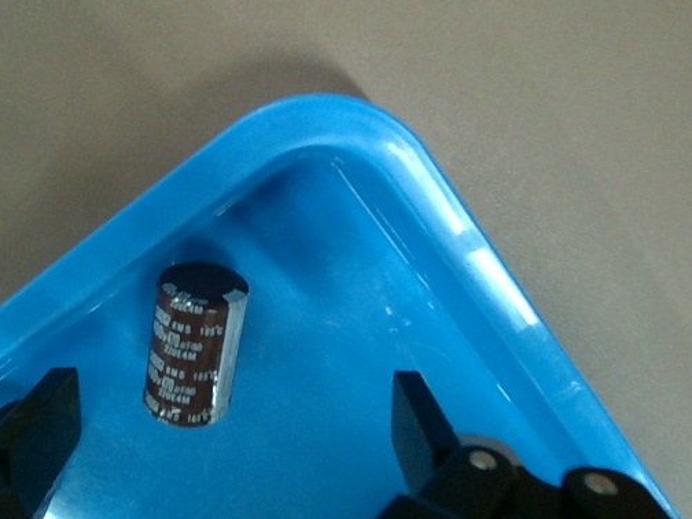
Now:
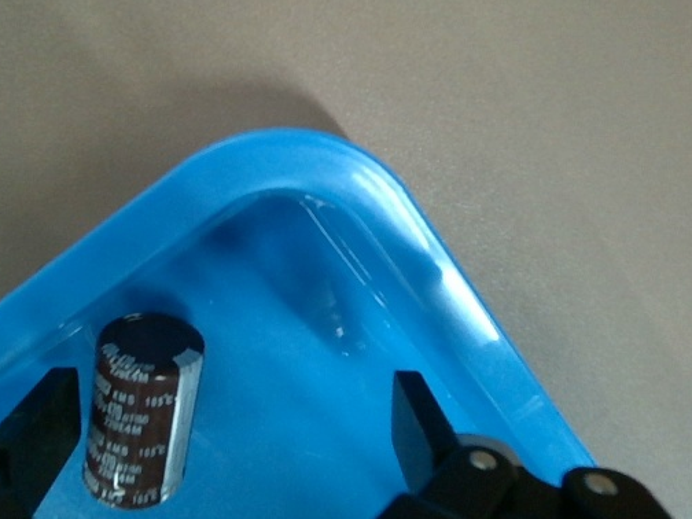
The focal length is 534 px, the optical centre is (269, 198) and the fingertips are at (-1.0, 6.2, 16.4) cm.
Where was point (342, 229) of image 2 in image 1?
[369, 186]
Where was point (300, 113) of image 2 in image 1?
[332, 83]
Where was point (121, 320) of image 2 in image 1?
[176, 266]
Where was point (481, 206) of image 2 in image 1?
[494, 168]
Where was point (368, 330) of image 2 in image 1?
[392, 280]
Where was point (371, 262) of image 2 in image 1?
[394, 215]
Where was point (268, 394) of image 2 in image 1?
[304, 337]
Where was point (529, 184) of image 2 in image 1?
[538, 148]
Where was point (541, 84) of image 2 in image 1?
[549, 57]
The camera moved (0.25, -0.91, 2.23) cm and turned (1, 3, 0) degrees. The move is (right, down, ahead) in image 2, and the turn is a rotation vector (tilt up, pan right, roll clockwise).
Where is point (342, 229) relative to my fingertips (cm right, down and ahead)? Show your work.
In image 1: (369, 186)
Lens distortion: small
With the camera's turn undone = (369, 186) rotated by (-1, -3, 0) degrees = (340, 195)
Disparity in y = 195 − 229 = -34 px
Pixels from centre = 195 − 198 = -3 px
Depth = (focal length × move down − pixels from centre × move ahead) / disparity = (534 × (-0.91) − (-3) × 2.23) / (-34) = (-485.94 − (-6.69)) / (-34) = -479.25 / (-34) = 14.1 cm
Right of the camera = (x − centre x) × depth / focal length = (342 − 269) × 14.1 / 534 = 1.9 cm
Down from the camera = (y − centre y) × depth / focal length = (229 − 198) × 14.1 / 534 = 0.8 cm
From the fingertips = (right, down, depth) − fingertips = (1.9, 0.8, 14.1) − (-1.0, 6.2, 16.4) = (2.9, -5.4, -2.3) cm
Between the fingers? no
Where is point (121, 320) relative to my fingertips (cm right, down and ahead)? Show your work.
In image 1: (176, 266)
Lens distortion: small
With the camera's turn undone = (176, 266) rotated by (-1, -3, 0) degrees = (147, 276)
Disparity in y = 276 − 320 = -44 px
Pixels from centre = 276 − 198 = 78 px
Depth = (focal length × move down − pixels from centre × move ahead) / disparity = (534 × (-0.91) − 78 × 2.23) / (-44) = (-485.94 − 173.94) / (-44) = -659.88 / (-44) = 15.0 cm
Right of the camera = (x − centre x) × depth / focal length = (121 − 269) × 15.0 / 534 = -4.2 cm
Down from the camera = (y − centre y) × depth / focal length = (320 − 198) × 15.0 / 534 = 3.4 cm
From the fingertips = (right, down, depth) − fingertips = (-4.2, 3.4, 15.0) − (-1.0, 6.2, 16.4) = (-3.2, -2.8, -1.4) cm
Between the fingers? no
